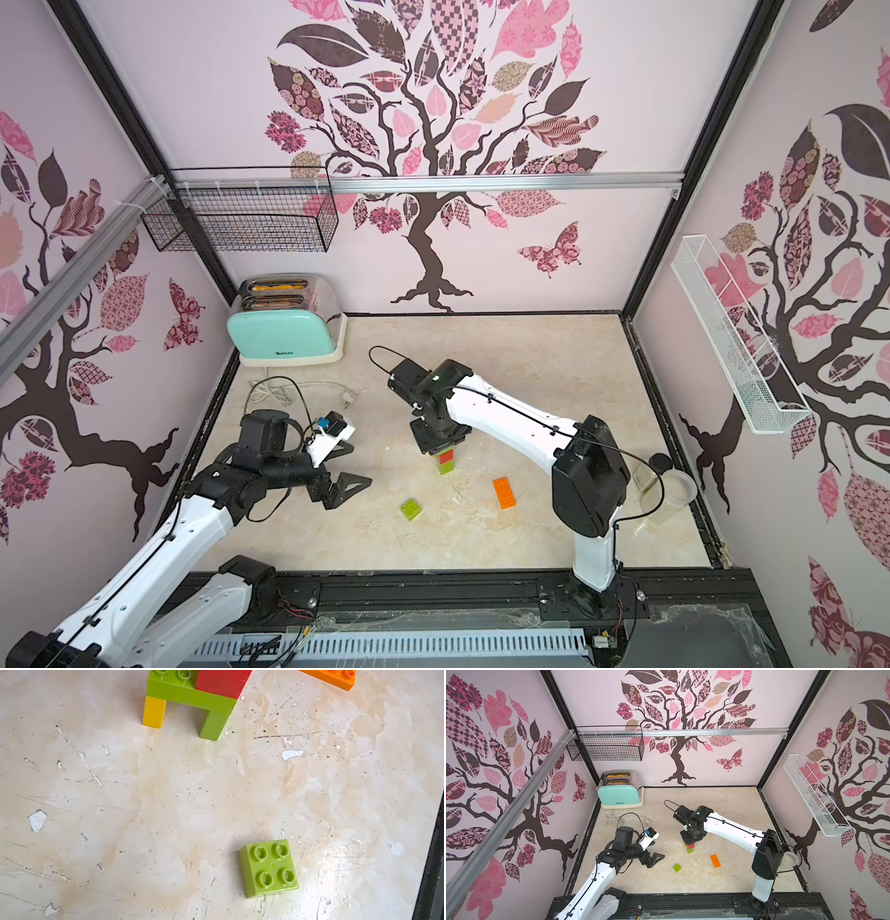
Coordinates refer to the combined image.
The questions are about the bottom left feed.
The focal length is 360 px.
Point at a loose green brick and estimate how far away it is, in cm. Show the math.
Position in the image: (269, 868)
Edge pixels: (242, 872), (293, 863)
Apparent size = sqrt((293 - 242)^2 + (872 - 863)^2) = 52 px
True size ≈ 3.6 cm
Depth = focal length * true size / apparent size = 360 * 3.6 / 52 = 24.9 cm
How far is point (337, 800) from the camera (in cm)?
29.8
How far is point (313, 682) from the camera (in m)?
0.350
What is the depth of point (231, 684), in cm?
23.8
